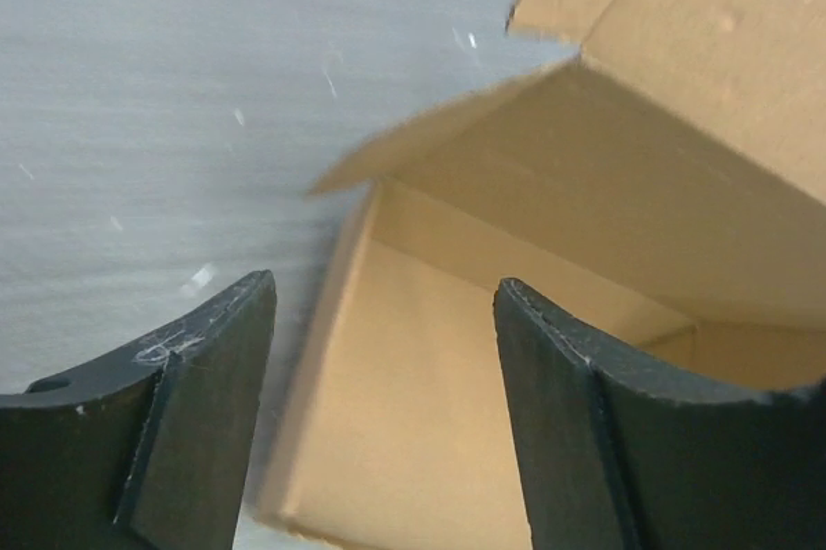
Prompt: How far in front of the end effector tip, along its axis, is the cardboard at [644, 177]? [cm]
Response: about 5.9 centimeters

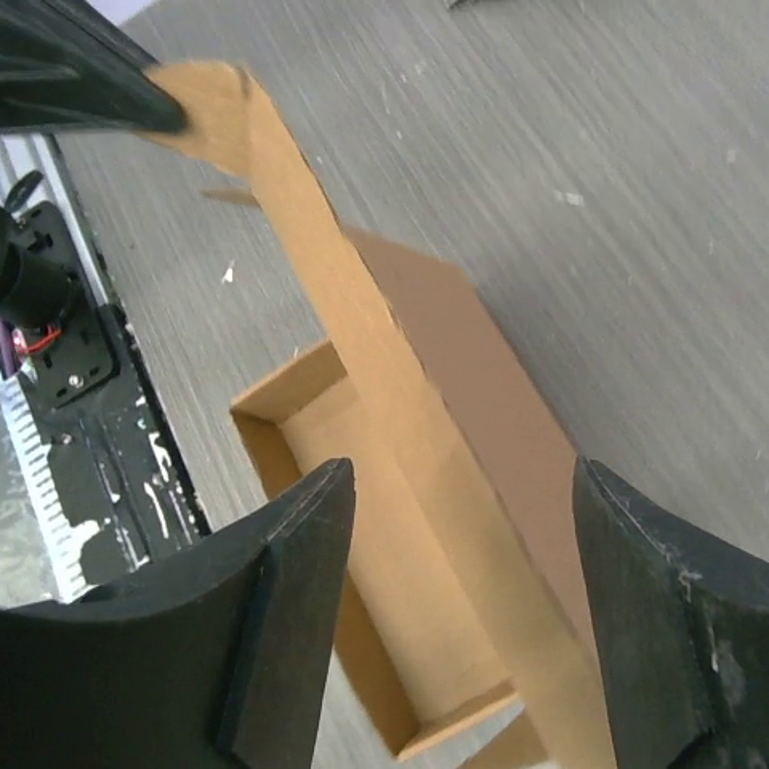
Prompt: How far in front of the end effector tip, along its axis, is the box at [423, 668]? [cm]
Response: about 5.0 centimeters

